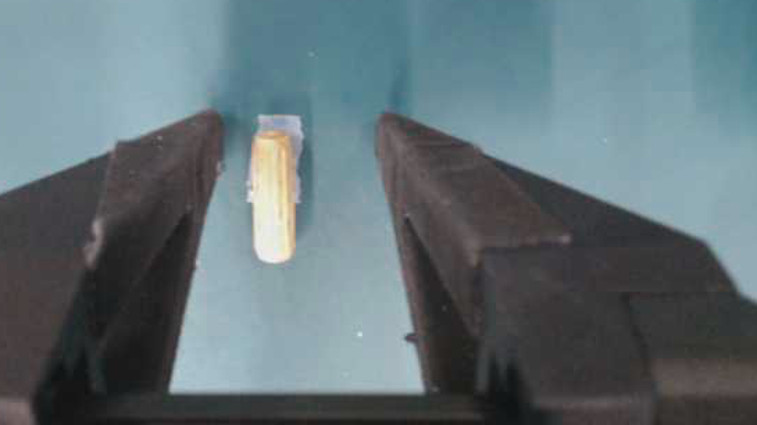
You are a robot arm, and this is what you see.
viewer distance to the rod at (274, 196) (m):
0.176
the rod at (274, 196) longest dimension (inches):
1.0
